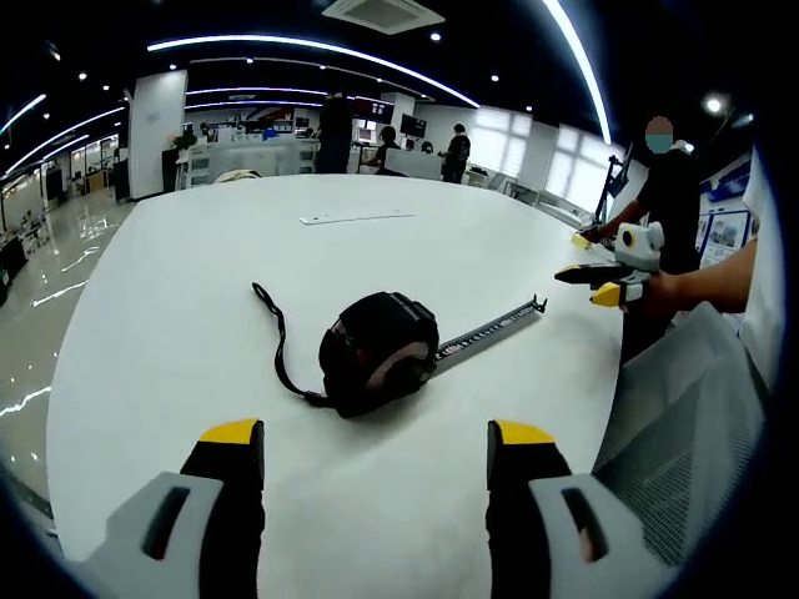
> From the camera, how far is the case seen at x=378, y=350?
6.0 inches
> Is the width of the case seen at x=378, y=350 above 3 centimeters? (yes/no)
Yes
